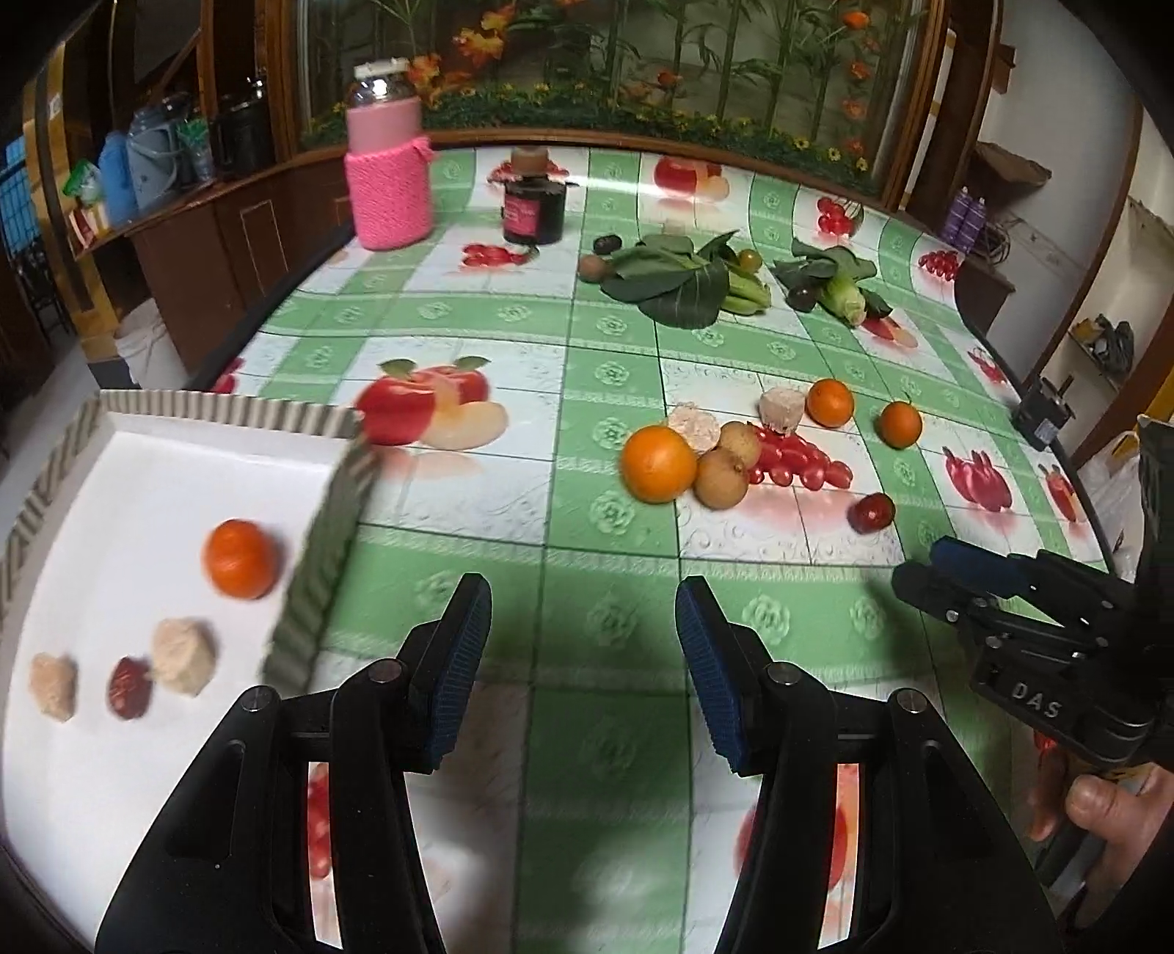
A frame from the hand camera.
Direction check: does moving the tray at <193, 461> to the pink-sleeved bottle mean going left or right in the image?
right
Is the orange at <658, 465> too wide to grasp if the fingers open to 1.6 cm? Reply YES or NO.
YES
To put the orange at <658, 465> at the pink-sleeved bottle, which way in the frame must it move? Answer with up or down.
up
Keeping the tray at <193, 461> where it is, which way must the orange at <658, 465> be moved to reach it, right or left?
left
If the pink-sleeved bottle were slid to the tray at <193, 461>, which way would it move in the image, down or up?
down
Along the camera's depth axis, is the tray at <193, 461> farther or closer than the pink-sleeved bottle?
closer
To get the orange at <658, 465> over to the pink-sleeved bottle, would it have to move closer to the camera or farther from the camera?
farther
